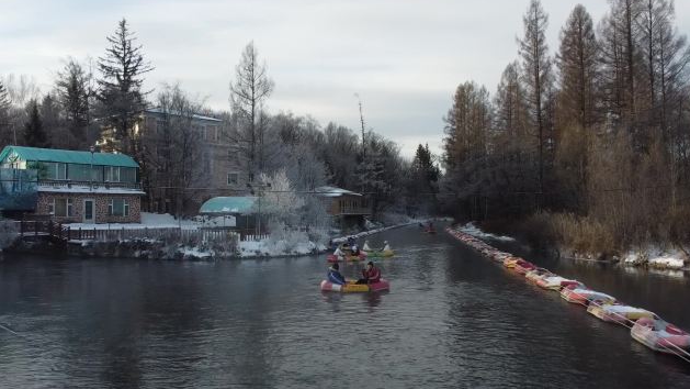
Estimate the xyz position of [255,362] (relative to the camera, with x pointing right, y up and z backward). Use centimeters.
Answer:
(-220, -410, -1462)

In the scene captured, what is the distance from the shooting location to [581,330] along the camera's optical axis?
18.3m

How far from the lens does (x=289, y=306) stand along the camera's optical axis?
22289mm

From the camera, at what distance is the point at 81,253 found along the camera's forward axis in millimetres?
41236

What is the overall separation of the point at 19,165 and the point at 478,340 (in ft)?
154

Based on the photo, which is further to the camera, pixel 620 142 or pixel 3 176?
pixel 3 176

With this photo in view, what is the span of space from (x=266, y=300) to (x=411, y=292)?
20.8 ft

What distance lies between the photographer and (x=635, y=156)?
131 feet

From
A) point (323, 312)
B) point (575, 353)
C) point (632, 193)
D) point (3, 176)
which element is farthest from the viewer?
point (3, 176)

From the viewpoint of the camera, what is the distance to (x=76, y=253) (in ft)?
136

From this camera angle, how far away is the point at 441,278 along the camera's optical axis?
30.3 metres

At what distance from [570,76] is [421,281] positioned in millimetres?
34296

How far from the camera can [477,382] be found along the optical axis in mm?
13043

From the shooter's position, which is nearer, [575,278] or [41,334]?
[41,334]

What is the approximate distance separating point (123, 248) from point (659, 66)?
138ft

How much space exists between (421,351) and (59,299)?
612 inches

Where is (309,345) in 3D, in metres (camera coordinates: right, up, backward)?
(-0.96, -4.11, -16.27)

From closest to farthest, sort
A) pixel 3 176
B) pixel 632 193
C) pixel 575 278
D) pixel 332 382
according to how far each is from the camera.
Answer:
pixel 332 382, pixel 575 278, pixel 632 193, pixel 3 176

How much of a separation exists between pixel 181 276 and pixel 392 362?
1886 cm

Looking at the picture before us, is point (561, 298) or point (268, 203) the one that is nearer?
point (561, 298)

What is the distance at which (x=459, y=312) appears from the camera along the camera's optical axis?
68.9ft

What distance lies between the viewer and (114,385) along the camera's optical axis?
12752 millimetres

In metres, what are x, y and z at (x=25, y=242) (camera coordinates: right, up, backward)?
(-23.04, -3.44, -42.94)
